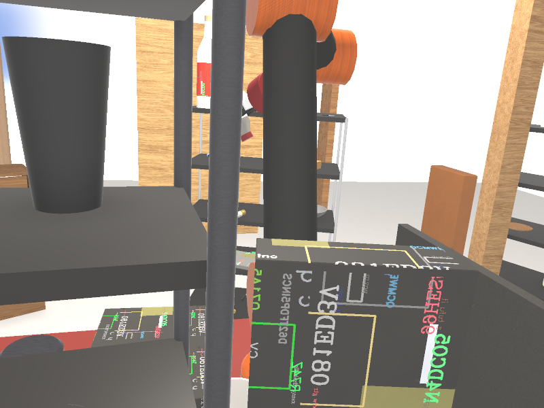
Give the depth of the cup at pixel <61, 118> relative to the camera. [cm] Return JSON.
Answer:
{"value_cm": 27.8}
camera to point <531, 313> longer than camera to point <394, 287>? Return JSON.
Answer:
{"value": true}
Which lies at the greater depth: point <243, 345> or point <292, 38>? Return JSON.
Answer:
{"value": "point <243, 345>"}
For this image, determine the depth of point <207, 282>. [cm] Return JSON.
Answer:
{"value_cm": 23.7}
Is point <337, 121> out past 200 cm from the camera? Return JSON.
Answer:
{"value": false}
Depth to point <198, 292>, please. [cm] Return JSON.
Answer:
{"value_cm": 183.9}
